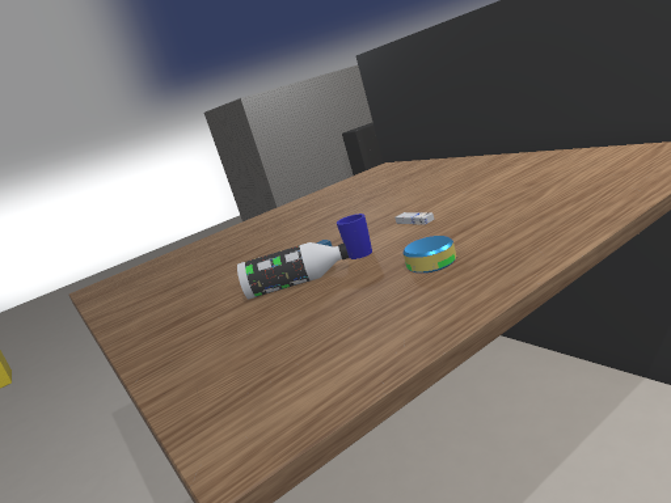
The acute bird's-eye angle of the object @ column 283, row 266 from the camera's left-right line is 4 deg.
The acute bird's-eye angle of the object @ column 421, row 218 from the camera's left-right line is 52 deg.
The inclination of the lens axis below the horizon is 17 deg.
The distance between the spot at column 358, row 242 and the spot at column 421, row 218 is 176 millimetres.
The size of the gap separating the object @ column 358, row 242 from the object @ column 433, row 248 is 122 millimetres.
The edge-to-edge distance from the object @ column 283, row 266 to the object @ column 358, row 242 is 25 millimetres.
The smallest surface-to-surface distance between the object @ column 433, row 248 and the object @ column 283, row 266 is 112 millimetres.
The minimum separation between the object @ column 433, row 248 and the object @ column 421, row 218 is 185 millimetres.
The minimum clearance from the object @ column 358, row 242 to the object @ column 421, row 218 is 135 millimetres.
